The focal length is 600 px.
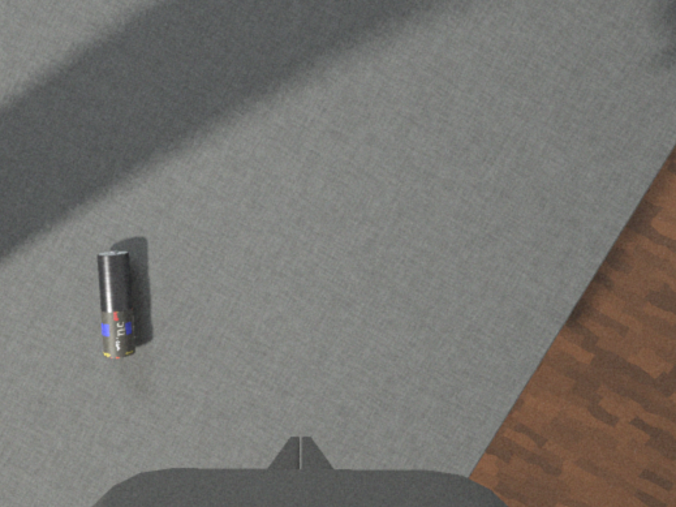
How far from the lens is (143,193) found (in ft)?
1.313

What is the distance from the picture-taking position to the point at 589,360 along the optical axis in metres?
1.104

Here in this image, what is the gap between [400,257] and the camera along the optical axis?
417mm

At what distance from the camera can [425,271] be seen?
1.375 ft

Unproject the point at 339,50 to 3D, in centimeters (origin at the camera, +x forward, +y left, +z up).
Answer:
(39.6, -0.1, 13.6)

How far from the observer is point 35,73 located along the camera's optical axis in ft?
1.264

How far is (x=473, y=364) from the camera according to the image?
1.410 feet

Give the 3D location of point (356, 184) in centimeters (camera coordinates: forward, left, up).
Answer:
(40.8, -1.2, 4.7)

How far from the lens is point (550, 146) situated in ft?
1.356

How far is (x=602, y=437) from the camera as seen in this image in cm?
112.4
